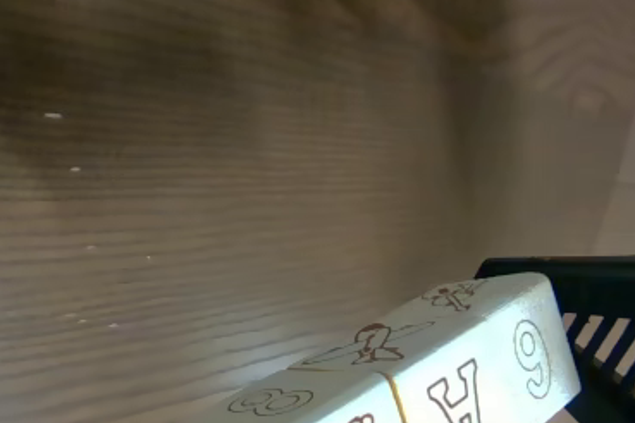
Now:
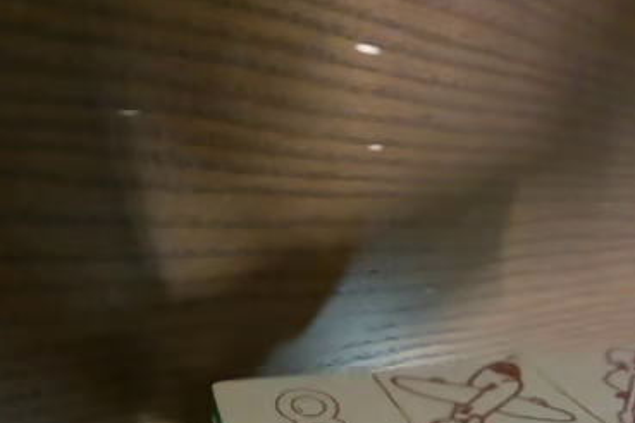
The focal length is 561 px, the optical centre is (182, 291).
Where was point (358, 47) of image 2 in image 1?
[47, 114]
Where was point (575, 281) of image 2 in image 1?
[278, 250]
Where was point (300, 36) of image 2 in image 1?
[6, 112]
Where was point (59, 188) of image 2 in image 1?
out of view
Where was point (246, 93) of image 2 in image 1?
out of view
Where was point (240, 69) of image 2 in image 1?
out of view
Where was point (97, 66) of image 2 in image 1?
out of view
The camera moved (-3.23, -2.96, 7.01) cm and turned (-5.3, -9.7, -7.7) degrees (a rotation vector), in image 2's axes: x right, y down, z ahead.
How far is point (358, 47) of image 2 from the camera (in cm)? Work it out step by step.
Same point in image 1: (47, 114)
Lens distortion: small
Without the rotation = (47, 114) rotated by (5.3, 9.7, 7.7) degrees = (170, 49)
Parallax in x = 170 − 358 = -188 px
Pixels from centre = 170 − 182 = -12 px
Depth = (focal length × move right − pixels from centre × move ahead) / parallax = (561 × (-3.23) − (-12) × 7.01) / (-188) = (-1812.03 − (-84.12)) / (-188) = -1727.91 / (-188) = 9.2 cm
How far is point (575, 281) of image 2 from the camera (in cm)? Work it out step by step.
Same point in image 1: (278, 250)
Lens distortion: small
Without the rotation = (278, 250) rotated by (5.3, 9.7, 7.7) degrees = (390, 215)
Parallax in x = 390 − 575 = -185 px
Pixels from centre = 390 − 182 = 208 px
Depth = (focal length × move right − pixels from centre × move ahead) / parallax = (561 × (-3.23) − 208 × 7.01) / (-185) = (-1812.03 − 1458.08) / (-185) = -3270.11 / (-185) = 17.7 cm
